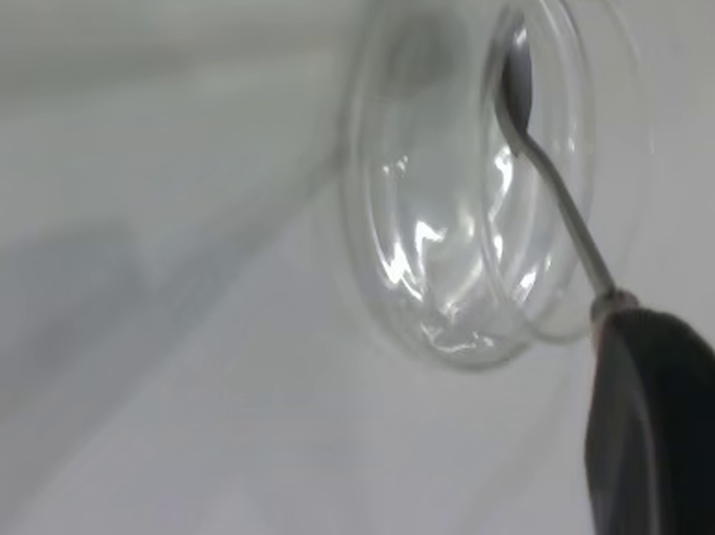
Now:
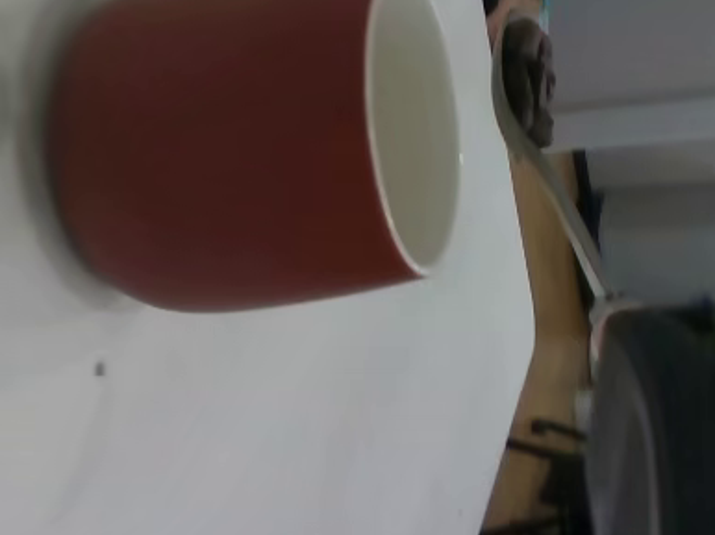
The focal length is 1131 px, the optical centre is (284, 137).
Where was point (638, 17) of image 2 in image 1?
out of view
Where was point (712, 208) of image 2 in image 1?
out of view
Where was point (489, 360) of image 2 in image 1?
out of view
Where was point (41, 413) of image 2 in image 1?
out of view
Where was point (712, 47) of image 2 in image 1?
out of view
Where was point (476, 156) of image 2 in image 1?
out of view
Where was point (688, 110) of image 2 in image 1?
out of view
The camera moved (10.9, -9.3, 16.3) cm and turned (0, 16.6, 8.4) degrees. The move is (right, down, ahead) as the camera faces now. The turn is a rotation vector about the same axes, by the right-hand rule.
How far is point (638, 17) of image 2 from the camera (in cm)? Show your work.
Match in image 1: out of view, so can't triangulate
Depth ≈ 142.1 cm
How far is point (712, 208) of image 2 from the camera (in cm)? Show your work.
Match in image 1: out of view, so can't triangulate
Depth ≈ 364.1 cm
